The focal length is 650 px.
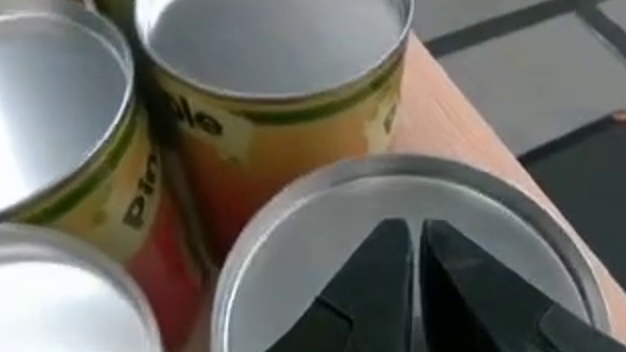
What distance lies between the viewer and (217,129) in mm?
152

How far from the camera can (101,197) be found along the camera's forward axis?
0.459 ft

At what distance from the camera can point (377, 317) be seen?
2.84 inches

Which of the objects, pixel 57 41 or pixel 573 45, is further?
pixel 573 45

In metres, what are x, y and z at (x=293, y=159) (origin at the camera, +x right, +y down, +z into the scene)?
(-0.004, -0.004, 0.157)

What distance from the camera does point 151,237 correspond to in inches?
6.61

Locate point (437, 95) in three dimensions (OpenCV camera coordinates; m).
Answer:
(0.053, -0.034, 0.269)

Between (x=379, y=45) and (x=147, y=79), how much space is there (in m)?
0.06

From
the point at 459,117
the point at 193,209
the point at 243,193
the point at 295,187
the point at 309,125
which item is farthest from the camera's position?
the point at 459,117

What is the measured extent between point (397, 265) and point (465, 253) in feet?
0.04

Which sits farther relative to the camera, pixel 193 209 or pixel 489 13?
pixel 489 13

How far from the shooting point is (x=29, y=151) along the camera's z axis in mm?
132

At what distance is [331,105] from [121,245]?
0.06 meters

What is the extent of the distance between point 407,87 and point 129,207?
151 mm

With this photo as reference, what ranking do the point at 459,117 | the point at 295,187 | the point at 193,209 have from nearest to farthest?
the point at 295,187, the point at 193,209, the point at 459,117

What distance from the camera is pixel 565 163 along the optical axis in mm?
1428

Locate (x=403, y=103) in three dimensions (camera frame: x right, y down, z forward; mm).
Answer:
(38, -30, 266)

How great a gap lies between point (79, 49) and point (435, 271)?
0.329 feet

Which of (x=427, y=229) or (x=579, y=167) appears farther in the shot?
(x=579, y=167)

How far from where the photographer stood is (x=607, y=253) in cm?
129.2

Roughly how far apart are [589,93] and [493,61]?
0.821 feet

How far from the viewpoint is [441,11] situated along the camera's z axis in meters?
1.75

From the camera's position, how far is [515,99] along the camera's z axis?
1549 mm
